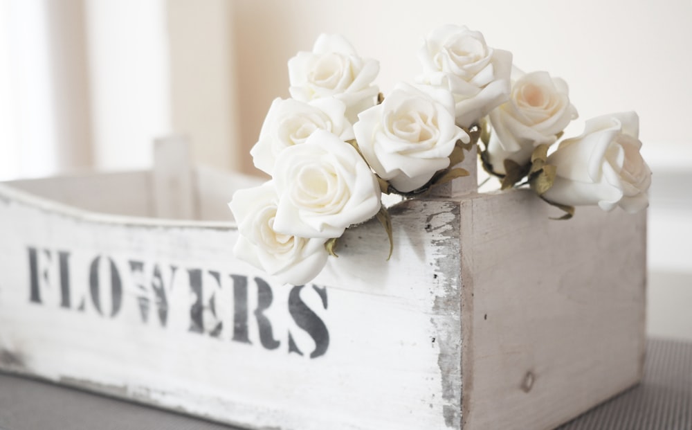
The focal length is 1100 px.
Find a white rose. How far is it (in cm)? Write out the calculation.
Location: (409, 135)
Edge pixels: (374, 169), (450, 95)
Size in the image = √((450 − 374)² + (169 − 95)²) = 106 px
Physical size ≈ 5.5 cm
Distance from the camera = focal length × physical size / size in the image = 1100 × 5.5 / 106 = 57.1 cm
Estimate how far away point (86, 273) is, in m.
0.754
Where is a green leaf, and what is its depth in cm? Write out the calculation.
Location: (387, 226)
Edge pixels: (382, 205), (391, 257)
Size in the image = √((391 − 382)² + (257 − 205)²) = 53 px
Physical size ≈ 2.8 cm
Distance from the camera = focal length × physical size / size in the image = 1100 × 2.8 / 53 = 58.1 cm
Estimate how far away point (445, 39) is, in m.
0.594
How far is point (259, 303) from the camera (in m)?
0.663
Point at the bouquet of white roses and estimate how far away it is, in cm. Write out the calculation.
Location: (416, 146)
Edge pixels: (233, 198), (634, 115)
Size in the image = √((634 − 233)² + (198 − 115)²) = 409 px
Physical size ≈ 21.8 cm
Distance from the camera = focal length × physical size / size in the image = 1100 × 21.8 / 409 = 58.6 cm
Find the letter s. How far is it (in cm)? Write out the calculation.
Location: (308, 321)
Edge pixels: (300, 285), (316, 356)
Size in the image = √((316 − 300)² + (356 − 285)²) = 73 px
Physical size ≈ 4.3 cm
Distance from the camera = focal length × physical size / size in the image = 1100 × 4.3 / 73 = 64.8 cm
